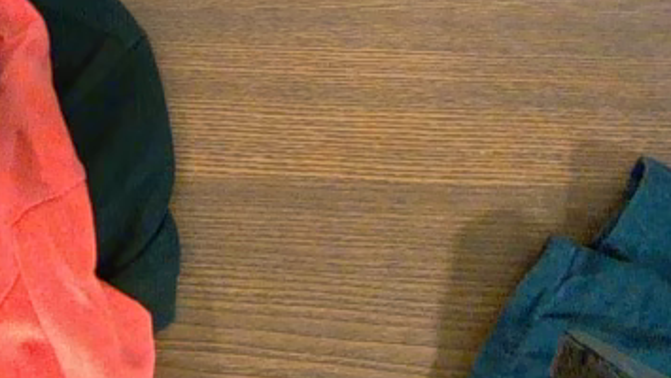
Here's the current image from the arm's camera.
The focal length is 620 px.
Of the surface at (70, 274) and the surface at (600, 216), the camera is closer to the surface at (70, 274).
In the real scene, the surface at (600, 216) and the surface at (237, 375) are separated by 166 millimeters, point to point.
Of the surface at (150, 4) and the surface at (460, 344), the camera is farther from the surface at (150, 4).
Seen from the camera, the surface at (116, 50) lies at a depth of 281 millimeters.
